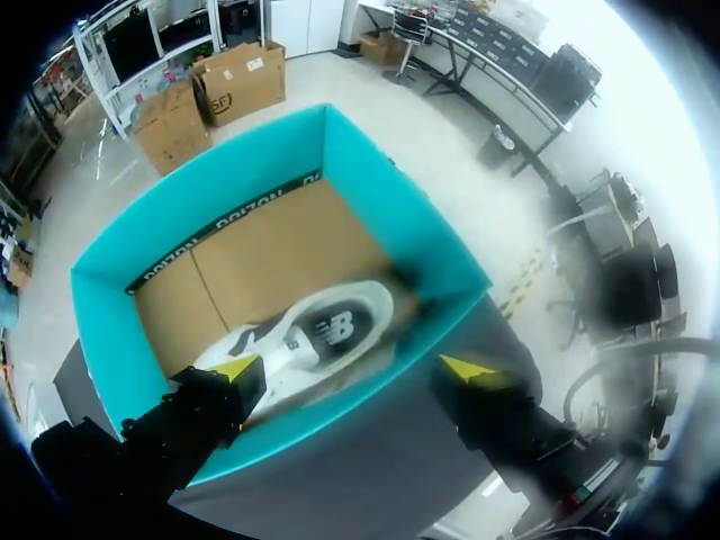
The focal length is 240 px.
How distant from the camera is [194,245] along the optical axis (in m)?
0.311

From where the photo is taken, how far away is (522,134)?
1.675m

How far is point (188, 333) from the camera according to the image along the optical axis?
280 mm

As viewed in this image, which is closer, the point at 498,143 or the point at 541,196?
the point at 498,143

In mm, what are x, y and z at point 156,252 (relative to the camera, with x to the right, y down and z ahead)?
(-284, -27, 258)

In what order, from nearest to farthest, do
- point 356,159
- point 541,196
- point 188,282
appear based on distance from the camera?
point 356,159 → point 188,282 → point 541,196

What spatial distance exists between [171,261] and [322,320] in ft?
0.868

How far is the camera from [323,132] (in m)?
0.287

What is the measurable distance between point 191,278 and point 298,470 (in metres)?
0.330

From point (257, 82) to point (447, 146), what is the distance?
150.8cm

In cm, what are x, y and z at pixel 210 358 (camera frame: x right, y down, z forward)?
(-17.1, 10.5, 23.7)

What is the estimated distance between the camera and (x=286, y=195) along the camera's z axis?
0.362 metres

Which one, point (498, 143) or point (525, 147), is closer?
point (498, 143)

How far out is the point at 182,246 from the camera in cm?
29.5

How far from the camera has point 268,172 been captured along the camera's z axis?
29.5 centimetres

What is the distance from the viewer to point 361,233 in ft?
1.179

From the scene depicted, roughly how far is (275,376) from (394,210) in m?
0.225

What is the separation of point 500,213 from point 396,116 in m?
1.112

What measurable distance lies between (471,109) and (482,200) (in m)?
1.343

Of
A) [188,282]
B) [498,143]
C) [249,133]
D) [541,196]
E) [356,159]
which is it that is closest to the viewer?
[249,133]

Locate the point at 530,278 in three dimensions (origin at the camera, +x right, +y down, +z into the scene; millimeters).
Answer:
(1282, 50, 1362)

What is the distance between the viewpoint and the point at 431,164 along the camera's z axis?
58.90 inches

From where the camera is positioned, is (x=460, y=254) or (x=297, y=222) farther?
(x=297, y=222)
